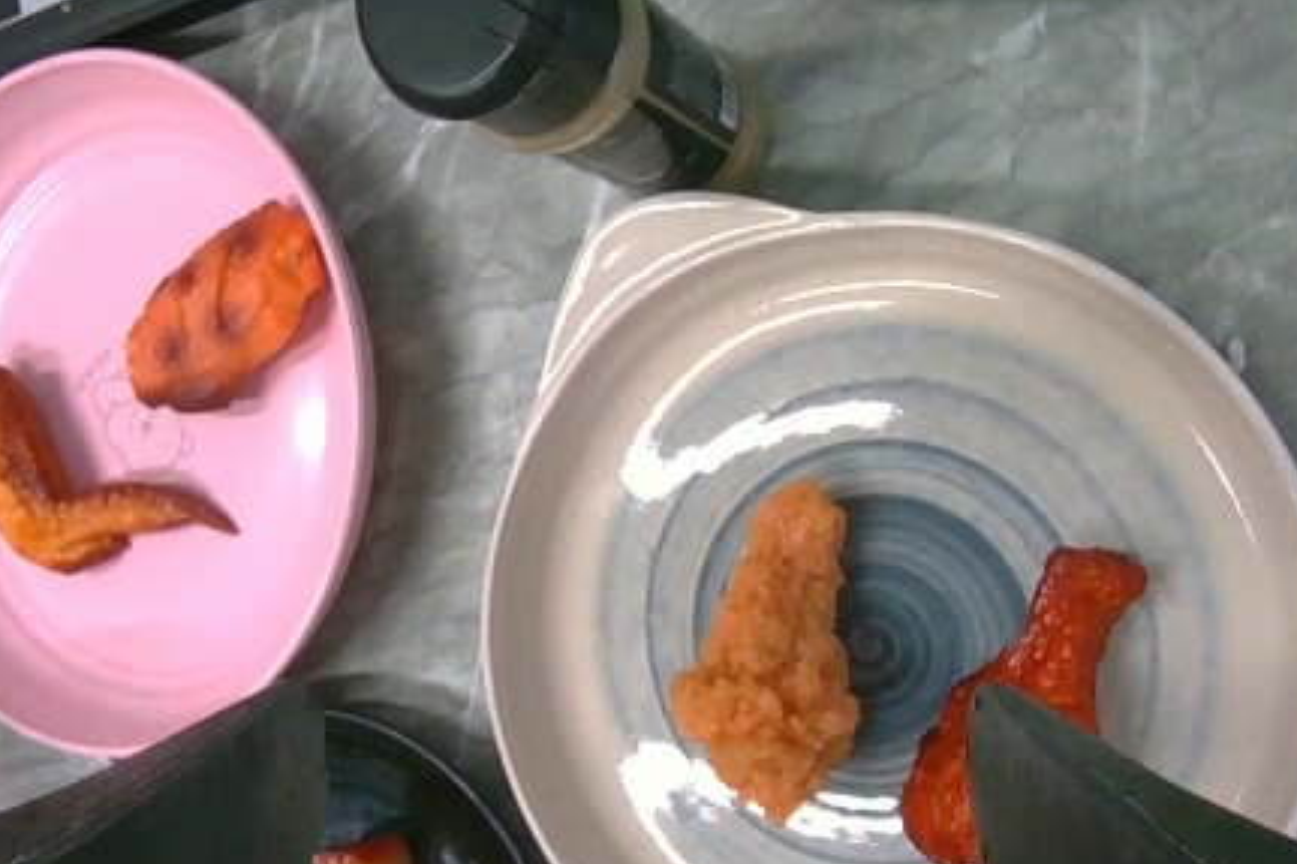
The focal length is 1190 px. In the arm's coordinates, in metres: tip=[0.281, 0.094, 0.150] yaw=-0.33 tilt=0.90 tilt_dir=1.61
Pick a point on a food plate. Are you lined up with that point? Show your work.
Food plate: at (979, 386)
Where the gripper would land if it went straight down: (904, 611)
Offset right in the image ≈ 0.016 m
Offset up in the image ≈ 0.049 m
Image right, in the arm's axes = (cos(yaw), sin(yaw)) = (cos(-0.33), sin(-0.33)) = (0.946, -0.324)
Image up, in the arm's axes = (-sin(yaw), cos(yaw)) = (0.324, 0.946)
Move = offset right × image right + offset up × image up = 0.016 × (0.946, -0.324) + 0.049 × (0.324, 0.946) = (0.031, 0.041) m
New position = tip + move = (0.281, 0.094) + (0.031, 0.041) = (0.312, 0.135) m
Length of the move = √(0.031² + 0.041²) = 0.051 m
Lined up (within 0.02 m)? 0.051 ≥ 0.02, so no
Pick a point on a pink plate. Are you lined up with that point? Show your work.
Pink plate: at (82, 176)
Where the gripper would land if it went straight down: (904, 611)
Offset right in the image ≈ -0.249 m
Offset up in the image ≈ 0.121 m
Image right, in the arm's axes = (cos(yaw), sin(yaw)) = (cos(-0.33), sin(-0.33)) = (0.946, -0.324)
Image up, in the arm's axes = (-sin(yaw), cos(yaw)) = (0.324, 0.946)
Move = offset right × image right + offset up × image up = -0.249 × (0.946, -0.324) + 0.121 × (0.324, 0.946) = (-0.196, 0.195) m
New position = tip + move = (0.281, 0.094) + (-0.196, 0.195) = (0.085, 0.289) m
Length of the move = √((-0.196)² + 0.195²) = 0.276 m
Lined up (within 0.02 m)? 0.276 ≥ 0.02, so no
